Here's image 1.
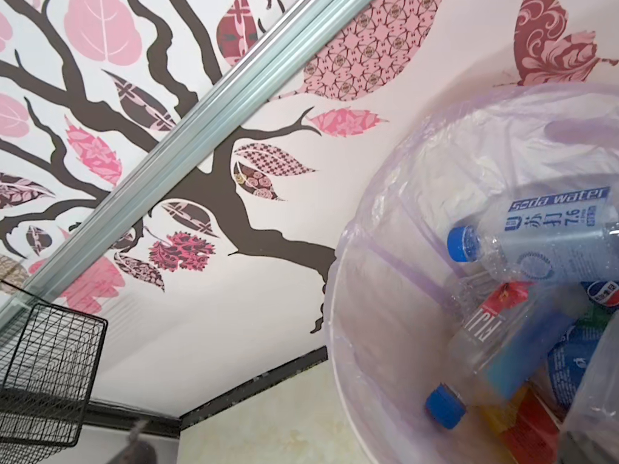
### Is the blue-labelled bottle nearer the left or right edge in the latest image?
Right

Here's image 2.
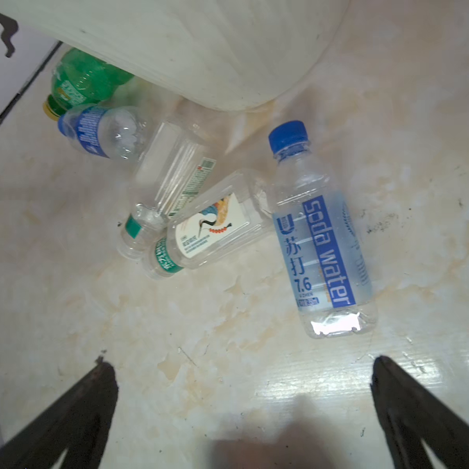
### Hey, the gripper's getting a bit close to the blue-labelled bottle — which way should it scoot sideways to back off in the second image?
Left

